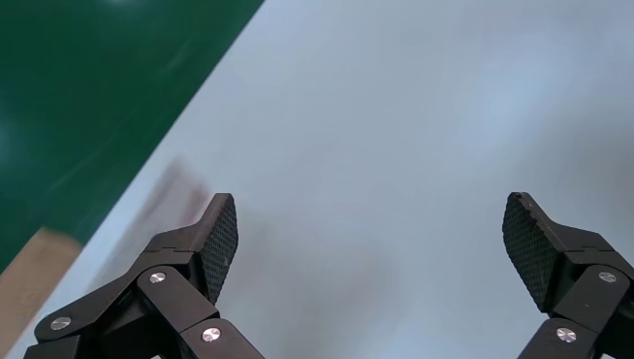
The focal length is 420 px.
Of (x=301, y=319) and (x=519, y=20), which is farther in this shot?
(x=519, y=20)

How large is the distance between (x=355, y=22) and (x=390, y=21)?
0.044m

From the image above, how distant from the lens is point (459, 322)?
1.368ft

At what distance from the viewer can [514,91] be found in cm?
50.4

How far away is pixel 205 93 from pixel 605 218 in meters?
0.472

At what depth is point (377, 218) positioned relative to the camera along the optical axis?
444mm

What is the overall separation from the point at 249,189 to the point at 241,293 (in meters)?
0.105

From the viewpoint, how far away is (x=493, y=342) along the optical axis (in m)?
0.413

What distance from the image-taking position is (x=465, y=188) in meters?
0.461

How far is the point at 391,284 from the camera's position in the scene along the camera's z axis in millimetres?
424

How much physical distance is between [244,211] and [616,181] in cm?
42.7

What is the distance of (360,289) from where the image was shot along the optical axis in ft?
1.379

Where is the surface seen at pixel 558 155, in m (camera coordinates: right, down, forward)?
(0.285, -0.028, 0.481)

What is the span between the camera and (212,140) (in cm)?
45.7

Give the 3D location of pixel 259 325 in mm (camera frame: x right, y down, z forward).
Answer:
(-54, 139, 403)

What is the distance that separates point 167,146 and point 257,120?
0.098m

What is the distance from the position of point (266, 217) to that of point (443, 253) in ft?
0.621

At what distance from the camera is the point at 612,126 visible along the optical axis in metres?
0.496

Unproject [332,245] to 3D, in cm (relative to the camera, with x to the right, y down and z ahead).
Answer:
(1.6, 6.8, 43.2)
